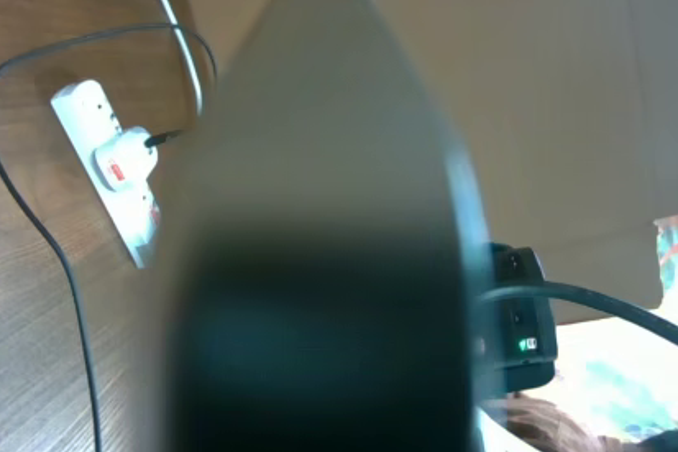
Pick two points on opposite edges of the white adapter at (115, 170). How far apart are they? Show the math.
Real size ≈ 7.0 cm
Opposite edges: (92, 183), (156, 150)
Apparent size = √((156 - 92)² + (183 - 150)²) = 72 px
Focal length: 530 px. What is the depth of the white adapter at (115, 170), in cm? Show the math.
Depth = focal length × real size / apparent size = 530 × 7.0 / 72 = 51.5 cm
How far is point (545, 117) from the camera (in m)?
0.792
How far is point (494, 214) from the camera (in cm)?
84.0
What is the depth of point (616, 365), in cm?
232.7
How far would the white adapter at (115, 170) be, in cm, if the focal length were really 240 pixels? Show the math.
Depth = focal length × real size / apparent size = 240 × 7.0 / 72 = 23.3 cm
